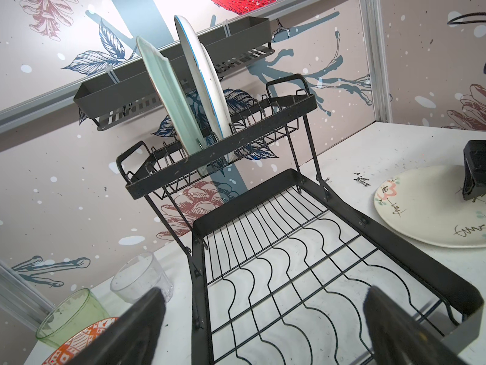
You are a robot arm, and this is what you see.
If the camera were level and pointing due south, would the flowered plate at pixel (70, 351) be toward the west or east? East
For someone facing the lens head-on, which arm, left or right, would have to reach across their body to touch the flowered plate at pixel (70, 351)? Left
